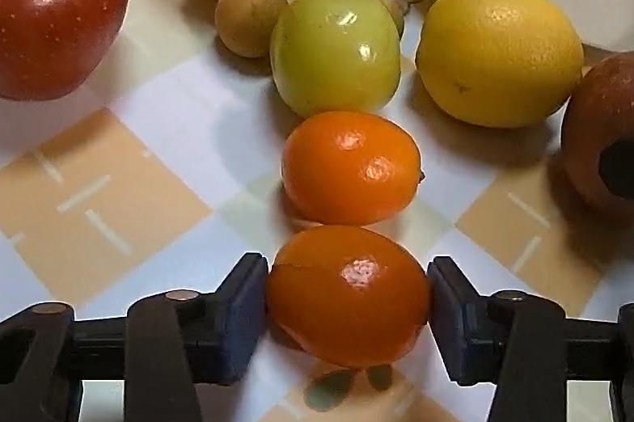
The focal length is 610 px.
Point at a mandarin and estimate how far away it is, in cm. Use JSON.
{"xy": [348, 296], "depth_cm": 13.5}
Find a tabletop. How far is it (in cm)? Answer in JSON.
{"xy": [112, 162], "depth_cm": 18.5}
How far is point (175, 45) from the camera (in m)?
0.224
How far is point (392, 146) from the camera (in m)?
0.174
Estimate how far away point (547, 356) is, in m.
0.082
